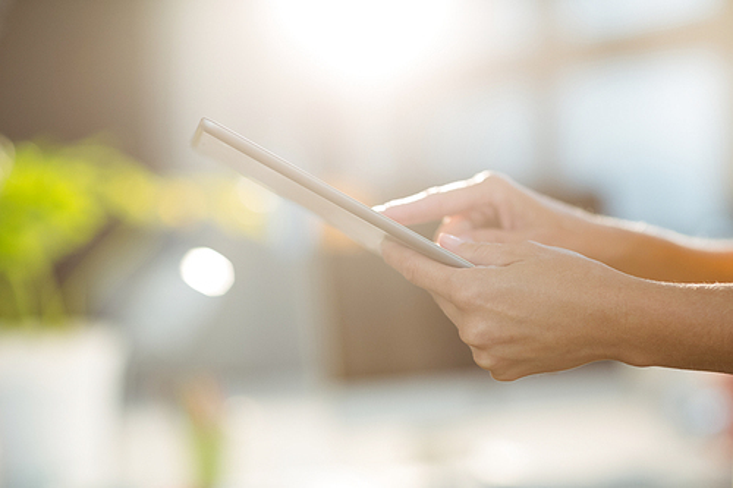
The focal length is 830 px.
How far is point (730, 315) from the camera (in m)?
0.516
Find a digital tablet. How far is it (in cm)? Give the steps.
Location: (311, 192)
Edge pixels: (197, 131), (472, 265)
Size in the image = sqrt((472 - 197)^2 + (265 - 131)^2) = 306 px
Actual size: about 19.0 cm
Distance from the camera = focal length * actual size / size in the image = 830 * 19.0 / 306 = 51.5 cm
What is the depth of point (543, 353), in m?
0.563
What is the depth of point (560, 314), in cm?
53.8
